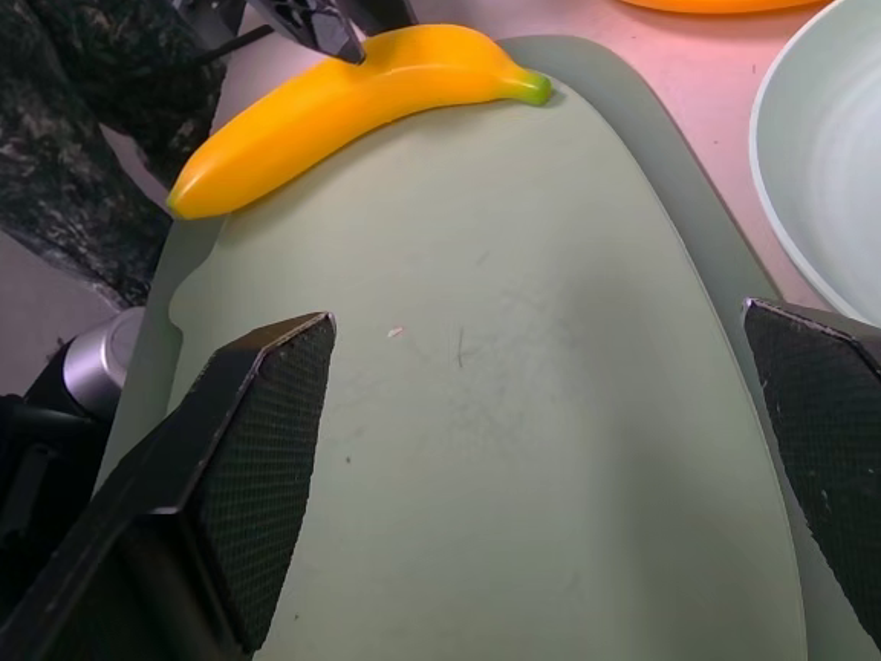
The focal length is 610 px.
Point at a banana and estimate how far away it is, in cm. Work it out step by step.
Pixel: (419, 68)
Edge pixels: (185, 164), (505, 54)
Size in the image = sqrt((505 - 185)^2 + (164 - 54)^2) = 338 px
Real size: about 13.7 cm
Depth = focal length * real size / size in the image = 610 * 13.7 / 338 = 24.7 cm
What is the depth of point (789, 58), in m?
0.184
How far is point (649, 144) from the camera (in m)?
0.216
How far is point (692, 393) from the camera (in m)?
0.156
